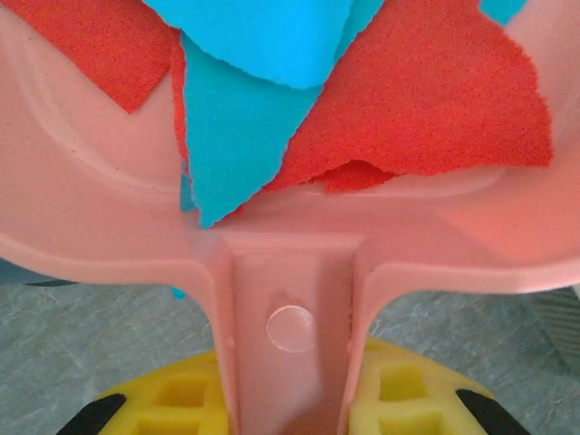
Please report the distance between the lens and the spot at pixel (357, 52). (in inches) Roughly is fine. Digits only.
3
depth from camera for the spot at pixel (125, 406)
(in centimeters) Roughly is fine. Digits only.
6
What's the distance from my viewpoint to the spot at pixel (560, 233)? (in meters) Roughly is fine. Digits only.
0.06
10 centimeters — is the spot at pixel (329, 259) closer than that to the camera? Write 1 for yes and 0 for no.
1
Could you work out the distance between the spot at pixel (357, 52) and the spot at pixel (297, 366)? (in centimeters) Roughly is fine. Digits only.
6
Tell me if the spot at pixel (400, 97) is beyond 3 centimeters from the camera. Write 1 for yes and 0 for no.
1
